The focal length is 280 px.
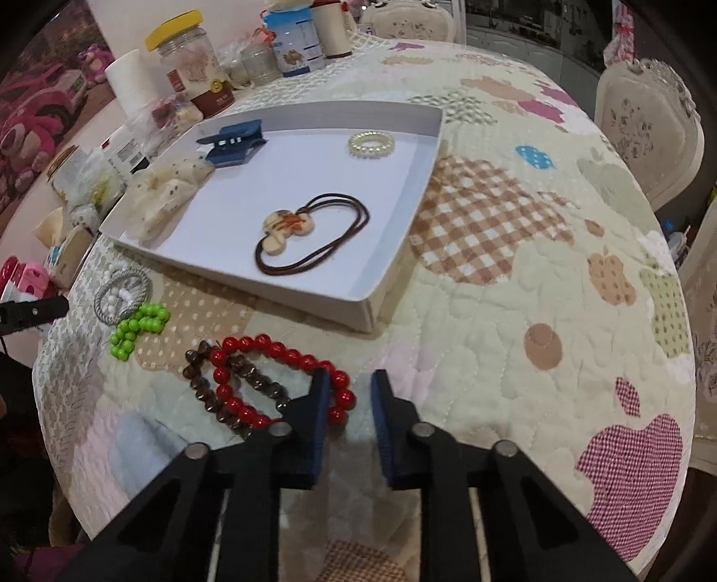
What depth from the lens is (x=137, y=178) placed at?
234 mm

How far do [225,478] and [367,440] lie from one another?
0.072 metres

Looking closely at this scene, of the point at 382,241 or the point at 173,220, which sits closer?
the point at 382,241

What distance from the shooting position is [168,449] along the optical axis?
11.8 centimetres

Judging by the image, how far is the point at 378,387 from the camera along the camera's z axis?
0.106 meters

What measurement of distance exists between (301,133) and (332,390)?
265 mm

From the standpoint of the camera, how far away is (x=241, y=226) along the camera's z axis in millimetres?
195

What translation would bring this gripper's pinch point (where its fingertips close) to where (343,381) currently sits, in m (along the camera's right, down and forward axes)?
(-0.002, -0.002, -0.006)

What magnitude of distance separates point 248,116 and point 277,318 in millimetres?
279

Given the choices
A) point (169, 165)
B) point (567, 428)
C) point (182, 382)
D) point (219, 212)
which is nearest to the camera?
point (567, 428)

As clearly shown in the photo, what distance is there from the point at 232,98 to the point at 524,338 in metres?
0.636

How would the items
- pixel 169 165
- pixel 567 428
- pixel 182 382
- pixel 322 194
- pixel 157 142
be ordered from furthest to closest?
pixel 157 142, pixel 169 165, pixel 322 194, pixel 182 382, pixel 567 428

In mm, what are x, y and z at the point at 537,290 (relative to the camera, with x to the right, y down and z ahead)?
(113, -9, 133)

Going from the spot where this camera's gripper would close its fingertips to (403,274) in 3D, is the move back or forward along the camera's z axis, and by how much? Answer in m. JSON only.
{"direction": "forward", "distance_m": 0.024}

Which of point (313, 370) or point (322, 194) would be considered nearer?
point (313, 370)

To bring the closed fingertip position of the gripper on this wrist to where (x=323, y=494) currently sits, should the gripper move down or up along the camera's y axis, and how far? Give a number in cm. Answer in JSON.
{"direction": "down", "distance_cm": 5.2}

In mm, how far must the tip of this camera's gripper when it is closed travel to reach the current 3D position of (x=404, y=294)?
56

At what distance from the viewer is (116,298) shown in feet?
0.611

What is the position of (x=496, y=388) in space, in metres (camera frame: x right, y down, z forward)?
(0.073, 0.040, 0.115)

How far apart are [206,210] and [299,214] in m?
0.106

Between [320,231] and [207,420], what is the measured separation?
0.137 metres

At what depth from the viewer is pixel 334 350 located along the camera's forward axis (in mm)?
140

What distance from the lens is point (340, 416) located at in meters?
0.116

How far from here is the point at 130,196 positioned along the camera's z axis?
0.761ft

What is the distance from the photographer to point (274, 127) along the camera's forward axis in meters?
0.269

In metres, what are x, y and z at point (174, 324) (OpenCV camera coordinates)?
(-0.122, 0.013, 0.168)
